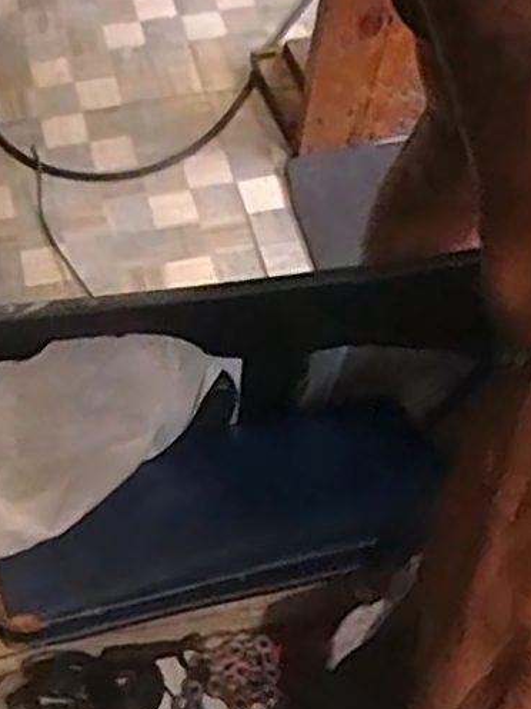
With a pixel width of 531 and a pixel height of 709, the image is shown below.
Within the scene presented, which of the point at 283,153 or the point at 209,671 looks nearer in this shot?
the point at 209,671

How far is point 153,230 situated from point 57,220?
5.68 inches

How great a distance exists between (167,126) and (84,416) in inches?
47.52

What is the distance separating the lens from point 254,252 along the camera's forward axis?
131.9 cm

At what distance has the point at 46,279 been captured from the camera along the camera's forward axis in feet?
4.17

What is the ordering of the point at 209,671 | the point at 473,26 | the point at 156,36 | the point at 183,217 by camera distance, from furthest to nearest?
the point at 156,36 → the point at 183,217 → the point at 209,671 → the point at 473,26

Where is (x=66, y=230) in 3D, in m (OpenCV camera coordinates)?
(-0.297, -0.181, 1.325)

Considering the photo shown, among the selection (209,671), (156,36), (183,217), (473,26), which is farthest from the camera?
(156,36)

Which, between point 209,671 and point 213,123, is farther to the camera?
point 213,123

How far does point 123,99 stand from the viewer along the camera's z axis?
1.50 meters

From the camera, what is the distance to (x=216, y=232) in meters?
1.34

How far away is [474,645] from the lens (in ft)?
0.89

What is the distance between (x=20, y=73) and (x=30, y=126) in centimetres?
15.8

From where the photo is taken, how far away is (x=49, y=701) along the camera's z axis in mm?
338

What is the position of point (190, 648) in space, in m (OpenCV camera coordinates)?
(-0.032, 0.125, 0.370)

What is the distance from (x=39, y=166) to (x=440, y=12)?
1.20m

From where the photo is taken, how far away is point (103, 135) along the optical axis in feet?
4.75

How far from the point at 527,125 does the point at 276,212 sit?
112.3cm

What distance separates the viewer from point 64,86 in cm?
151.9

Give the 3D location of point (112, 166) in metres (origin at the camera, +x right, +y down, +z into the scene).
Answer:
(-0.242, -0.291, 1.411)

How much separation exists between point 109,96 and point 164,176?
0.21 meters

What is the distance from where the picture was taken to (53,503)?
12.23 inches

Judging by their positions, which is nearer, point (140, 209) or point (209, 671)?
point (209, 671)
